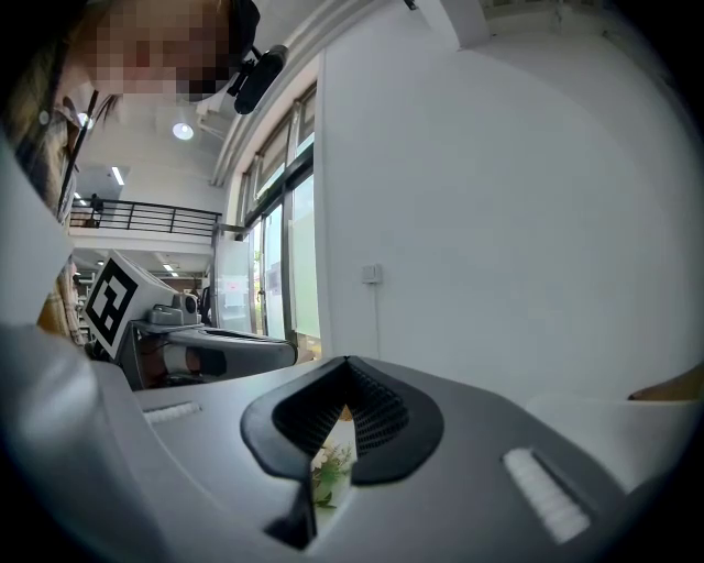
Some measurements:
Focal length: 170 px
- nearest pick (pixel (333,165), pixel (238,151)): pixel (333,165)
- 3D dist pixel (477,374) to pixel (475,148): 84.9 centimeters
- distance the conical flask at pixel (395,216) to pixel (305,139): not visible
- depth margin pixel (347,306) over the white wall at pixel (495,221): 43.8 centimeters
